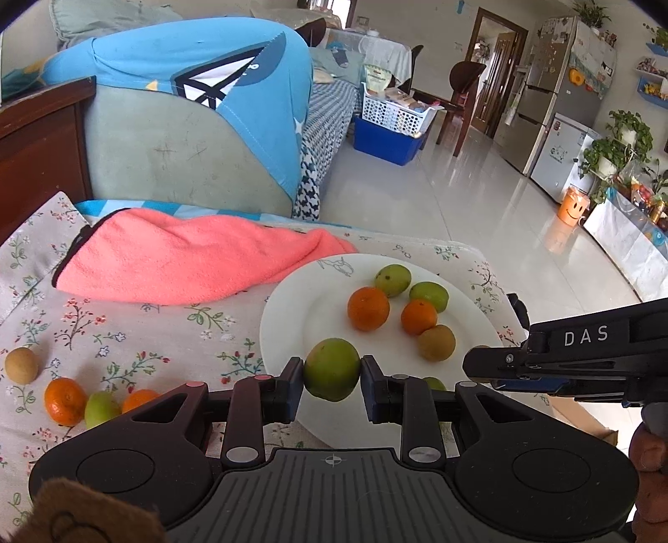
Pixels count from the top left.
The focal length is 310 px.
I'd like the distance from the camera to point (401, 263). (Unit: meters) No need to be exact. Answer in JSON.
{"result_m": 0.31}
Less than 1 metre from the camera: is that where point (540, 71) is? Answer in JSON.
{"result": false}
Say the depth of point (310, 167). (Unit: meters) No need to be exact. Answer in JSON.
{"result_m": 0.44}
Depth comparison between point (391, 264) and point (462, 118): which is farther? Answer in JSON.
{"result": "point (462, 118)"}
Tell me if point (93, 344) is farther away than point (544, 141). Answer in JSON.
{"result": false}
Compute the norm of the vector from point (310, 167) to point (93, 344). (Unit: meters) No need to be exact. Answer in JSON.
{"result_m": 0.37}
